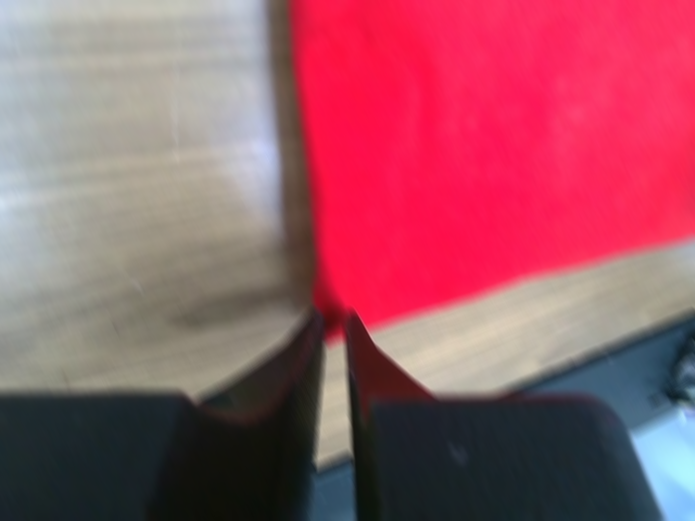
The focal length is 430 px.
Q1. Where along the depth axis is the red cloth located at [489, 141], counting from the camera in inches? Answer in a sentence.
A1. That's 6.3 inches.

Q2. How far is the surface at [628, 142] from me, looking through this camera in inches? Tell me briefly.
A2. Roughly 7.5 inches from the viewpoint.

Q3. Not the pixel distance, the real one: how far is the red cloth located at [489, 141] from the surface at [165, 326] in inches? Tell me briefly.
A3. 5.3 inches or so.

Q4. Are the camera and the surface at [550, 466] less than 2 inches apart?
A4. Yes.

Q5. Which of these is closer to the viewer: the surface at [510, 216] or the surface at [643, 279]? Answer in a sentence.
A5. The surface at [510, 216] sits closer.

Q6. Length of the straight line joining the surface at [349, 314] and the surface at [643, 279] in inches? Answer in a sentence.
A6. That's roughly 9.4 inches.

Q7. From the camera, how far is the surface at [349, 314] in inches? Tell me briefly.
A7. Roughly 5.4 inches from the viewpoint.

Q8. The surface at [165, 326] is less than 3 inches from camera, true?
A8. No.

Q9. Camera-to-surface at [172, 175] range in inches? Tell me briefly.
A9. Maybe 4.9 inches.

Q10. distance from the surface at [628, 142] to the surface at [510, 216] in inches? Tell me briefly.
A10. About 2.7 inches, straight-line.

